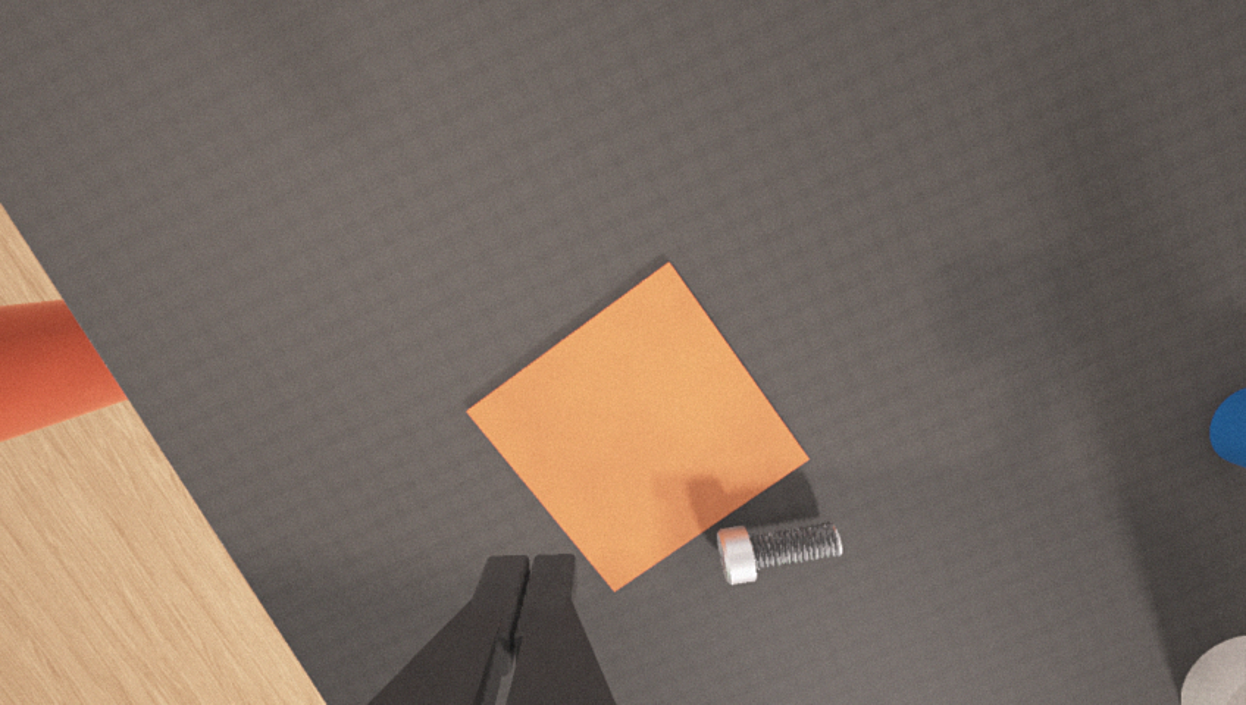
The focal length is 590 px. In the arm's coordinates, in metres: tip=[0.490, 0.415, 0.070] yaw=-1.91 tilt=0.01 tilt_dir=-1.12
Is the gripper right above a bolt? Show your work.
Bolt: at (773, 548)
Spot straight below the gripper: (559, 456)
Gap right in the image ≈ 0.074 m
Gap up in the image ≈ -0.031 m
Image right, in the arm's axes = (cos(yaw), sin(yaw)) = (cos(-1.91), sin(-1.91)) = (-0.333, -0.943)
Image up, in the arm's axes = (-sin(yaw), cos(yaw)) = (0.943, -0.333)
Move = gap right × image right + gap up × image up = 0.074 × (-0.333, -0.943) + (-0.031) × (0.943, -0.333) = (-0.054, -0.059) m
New position = tip + move = (0.490, 0.415) + (-0.054, -0.059) = (0.436, 0.356) m
Distance to move = √((-0.054)² + (-0.059)²) = 0.080 m
Lined up (within 0.02 m)? 0.080 ≥ 0.02, so no
